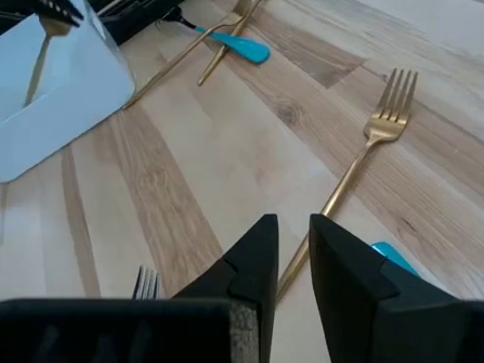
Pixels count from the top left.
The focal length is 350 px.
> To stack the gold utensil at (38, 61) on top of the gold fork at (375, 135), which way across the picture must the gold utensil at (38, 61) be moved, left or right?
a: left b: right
b: right
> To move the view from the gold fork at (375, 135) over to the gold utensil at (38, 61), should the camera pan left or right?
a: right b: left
b: left
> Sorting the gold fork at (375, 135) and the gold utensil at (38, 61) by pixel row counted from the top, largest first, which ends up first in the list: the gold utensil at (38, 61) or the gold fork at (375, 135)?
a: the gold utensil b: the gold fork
b: the gold fork
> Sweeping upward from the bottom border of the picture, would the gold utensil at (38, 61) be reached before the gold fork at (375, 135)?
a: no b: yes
a: no
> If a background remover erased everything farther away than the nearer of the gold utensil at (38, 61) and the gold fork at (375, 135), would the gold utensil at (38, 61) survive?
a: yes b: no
b: no
